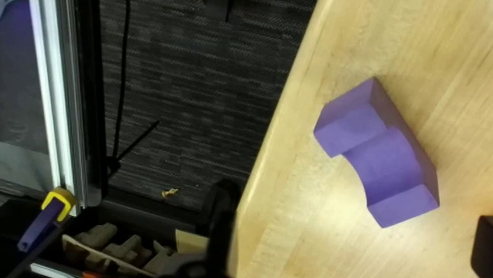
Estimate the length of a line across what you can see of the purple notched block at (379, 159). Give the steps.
Actual size ≈ 8.2 cm
Edges: (339, 97), (416, 216)
Size in the image = √((416 − 339)² + (216 − 97)²) = 142 px
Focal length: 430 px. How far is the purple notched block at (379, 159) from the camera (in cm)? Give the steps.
Depth = focal length × actual size / size in the image = 430 × 8.2 / 142 = 24.8 cm
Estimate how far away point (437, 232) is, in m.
0.302
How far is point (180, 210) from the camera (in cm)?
163.2
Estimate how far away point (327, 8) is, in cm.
24.0
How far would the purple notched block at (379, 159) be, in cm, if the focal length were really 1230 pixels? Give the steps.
Depth = focal length × actual size / size in the image = 1230 × 8.2 / 142 = 71.0 cm
